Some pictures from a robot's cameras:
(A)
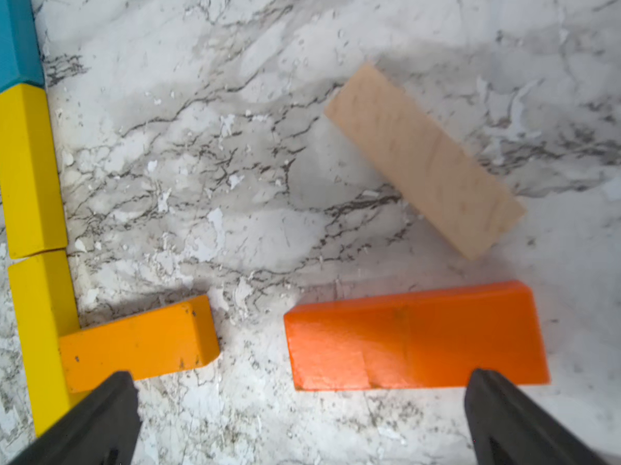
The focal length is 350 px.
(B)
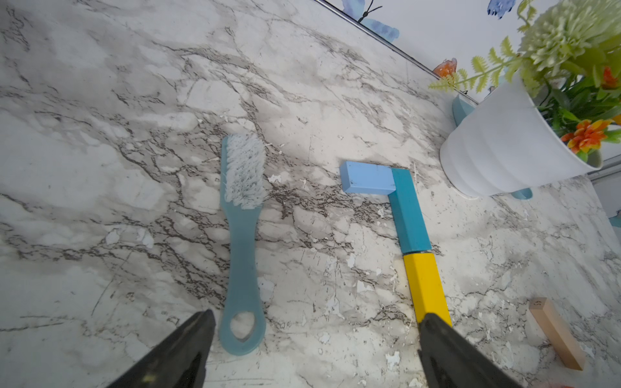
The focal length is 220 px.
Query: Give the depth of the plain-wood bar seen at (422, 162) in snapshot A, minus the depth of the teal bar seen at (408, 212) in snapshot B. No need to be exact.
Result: -0.11 m.
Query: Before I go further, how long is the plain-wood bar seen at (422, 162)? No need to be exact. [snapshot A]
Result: 0.08 m.
